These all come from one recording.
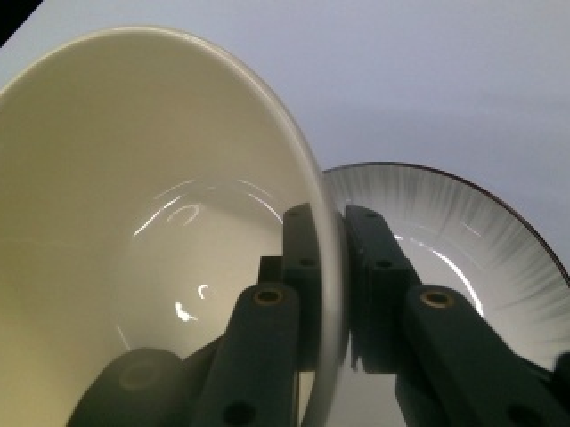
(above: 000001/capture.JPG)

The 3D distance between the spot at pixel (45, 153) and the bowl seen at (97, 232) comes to 0.037 m.
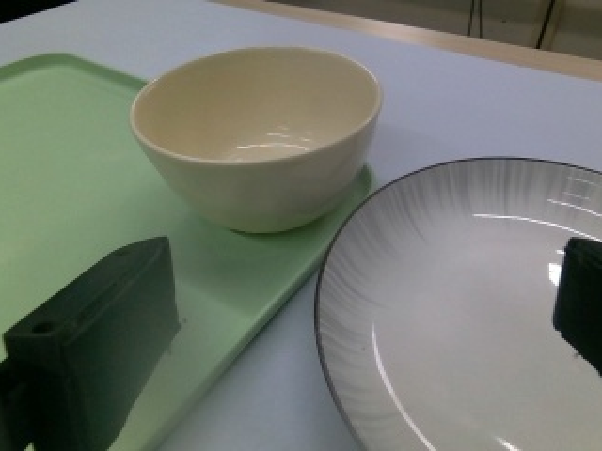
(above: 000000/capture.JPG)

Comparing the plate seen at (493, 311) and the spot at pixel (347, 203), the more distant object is the spot at pixel (347, 203).
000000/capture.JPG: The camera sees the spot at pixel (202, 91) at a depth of 0.239 m.
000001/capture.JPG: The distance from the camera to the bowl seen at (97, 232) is 0.162 m.
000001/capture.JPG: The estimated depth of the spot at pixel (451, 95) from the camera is 0.253 m.
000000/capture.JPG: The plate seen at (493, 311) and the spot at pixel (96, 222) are 0.213 m apart.
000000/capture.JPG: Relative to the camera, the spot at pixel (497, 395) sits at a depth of 0.152 m.
